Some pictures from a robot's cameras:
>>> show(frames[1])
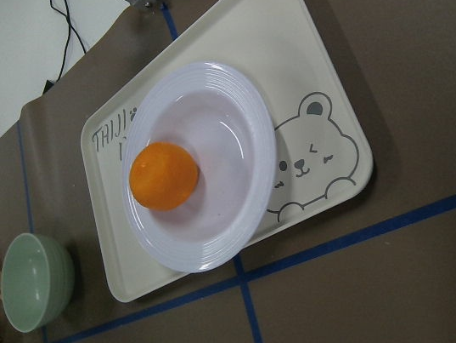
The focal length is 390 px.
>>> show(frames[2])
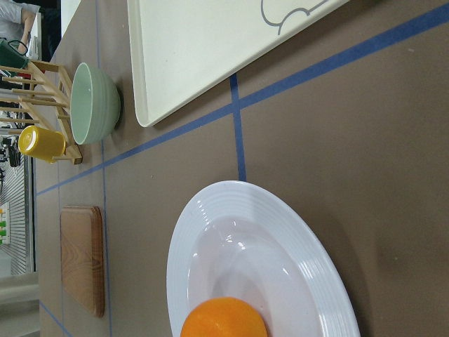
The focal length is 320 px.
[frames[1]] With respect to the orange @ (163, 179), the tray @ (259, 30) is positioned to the right in the frame.
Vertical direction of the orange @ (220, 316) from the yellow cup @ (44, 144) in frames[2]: down
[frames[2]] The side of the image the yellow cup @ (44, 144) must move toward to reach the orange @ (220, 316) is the right.
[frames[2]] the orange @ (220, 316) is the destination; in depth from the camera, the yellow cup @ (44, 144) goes closer
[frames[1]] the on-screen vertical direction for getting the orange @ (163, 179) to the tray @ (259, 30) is up
